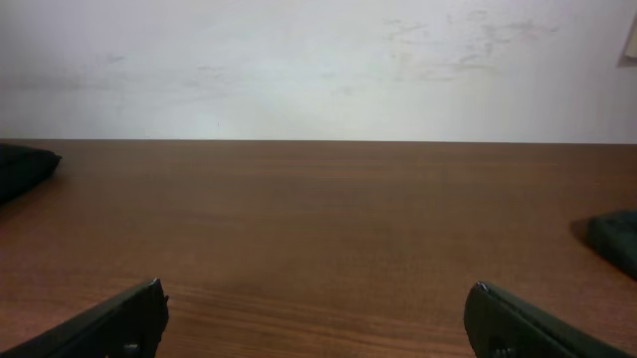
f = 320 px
### How far back from the lens is the point at column 106, row 22? Reply in plain English.
The point at column 106, row 22 lies at roughly 60.6 cm from the camera.

### I need to know: is the white wall at column 318, row 60 over 100 cm from the camera? Write 1 for yes and 0 for no.
0

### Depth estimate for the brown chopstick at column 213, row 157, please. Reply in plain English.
I can't spot any brown chopstick.

